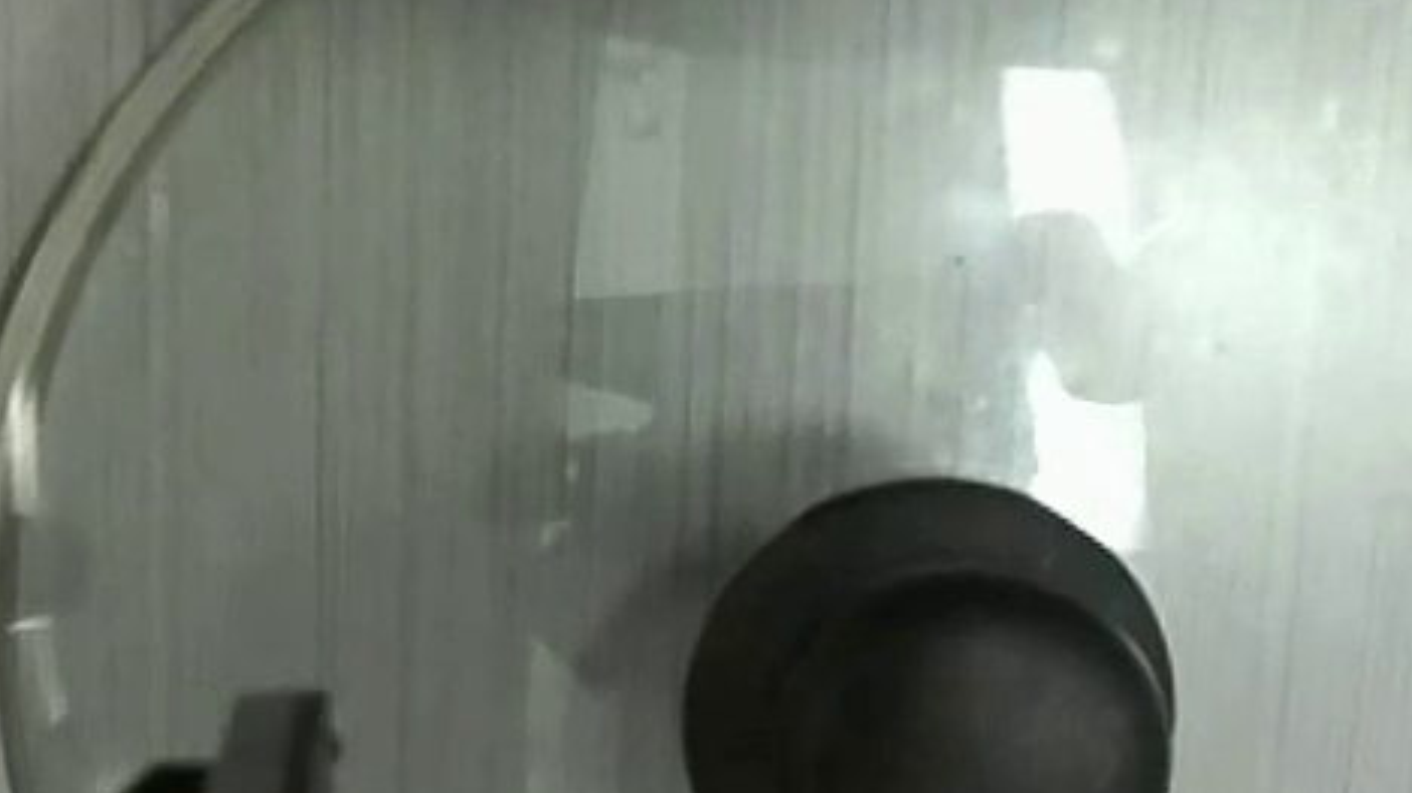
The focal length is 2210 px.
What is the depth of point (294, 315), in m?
0.302
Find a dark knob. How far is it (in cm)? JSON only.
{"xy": [930, 691], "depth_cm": 25.9}
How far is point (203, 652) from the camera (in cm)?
31.1
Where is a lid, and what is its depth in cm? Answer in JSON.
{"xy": [903, 321], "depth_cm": 30.2}
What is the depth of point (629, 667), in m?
0.311
